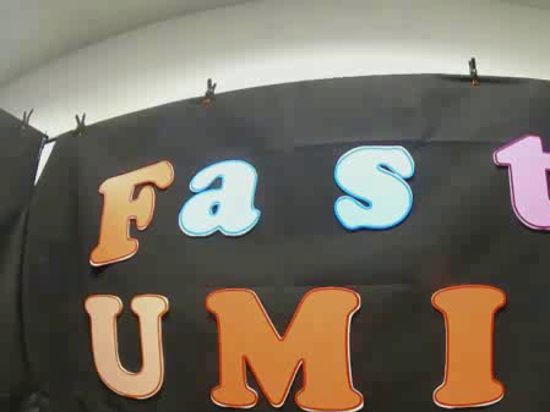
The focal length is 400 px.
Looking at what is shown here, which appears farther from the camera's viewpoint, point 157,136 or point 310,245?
point 157,136

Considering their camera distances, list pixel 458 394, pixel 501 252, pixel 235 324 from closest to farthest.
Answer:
pixel 458 394 < pixel 501 252 < pixel 235 324

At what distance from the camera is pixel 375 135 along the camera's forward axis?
0.932m

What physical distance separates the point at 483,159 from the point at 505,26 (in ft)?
2.873

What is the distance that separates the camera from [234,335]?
819 millimetres

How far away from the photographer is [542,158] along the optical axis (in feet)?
2.545

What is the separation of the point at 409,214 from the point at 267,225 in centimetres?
31.9

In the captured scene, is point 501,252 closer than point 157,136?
Yes

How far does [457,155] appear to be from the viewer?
0.843 meters

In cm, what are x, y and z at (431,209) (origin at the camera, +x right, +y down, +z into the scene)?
(33.6, 0.2, 80.4)

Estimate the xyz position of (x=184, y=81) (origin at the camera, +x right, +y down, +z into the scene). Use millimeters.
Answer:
(-382, -562, 1448)

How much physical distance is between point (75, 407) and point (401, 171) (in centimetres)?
107.0

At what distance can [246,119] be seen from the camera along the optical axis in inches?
41.62

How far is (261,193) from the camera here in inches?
37.03

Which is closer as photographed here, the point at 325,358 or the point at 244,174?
the point at 325,358

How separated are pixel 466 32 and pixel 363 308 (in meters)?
1.205

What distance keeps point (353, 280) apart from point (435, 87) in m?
0.627

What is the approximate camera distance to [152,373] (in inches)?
32.27

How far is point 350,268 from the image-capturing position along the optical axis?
2.640 feet

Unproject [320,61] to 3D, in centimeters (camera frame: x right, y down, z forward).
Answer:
(11.9, -58.1, 129.8)

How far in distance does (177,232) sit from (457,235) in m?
0.652

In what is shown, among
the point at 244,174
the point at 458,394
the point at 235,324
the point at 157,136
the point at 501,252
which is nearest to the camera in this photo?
the point at 458,394

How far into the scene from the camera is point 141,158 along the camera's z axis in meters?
1.092
